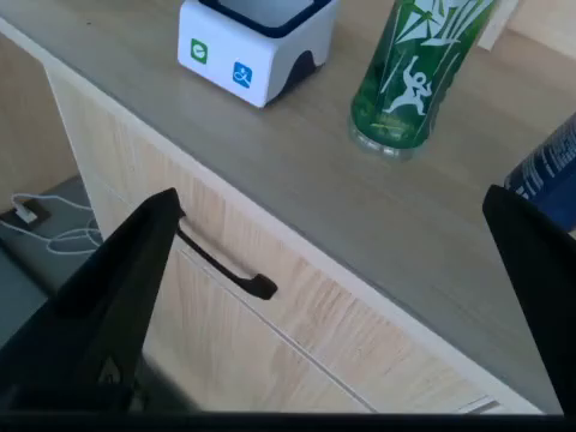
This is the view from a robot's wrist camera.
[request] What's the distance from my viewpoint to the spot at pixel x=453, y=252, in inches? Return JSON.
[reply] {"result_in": 10.9}
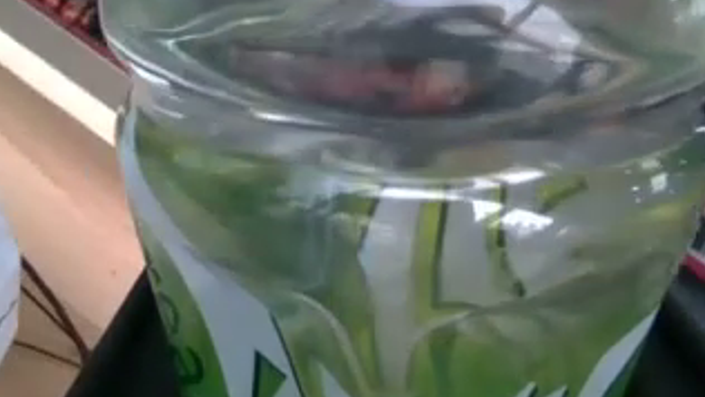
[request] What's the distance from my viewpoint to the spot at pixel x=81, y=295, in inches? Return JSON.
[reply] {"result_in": 22.7}
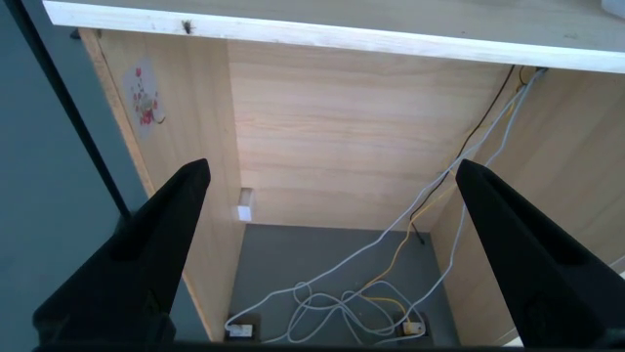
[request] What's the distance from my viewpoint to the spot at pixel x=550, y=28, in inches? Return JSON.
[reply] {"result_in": 12.6}
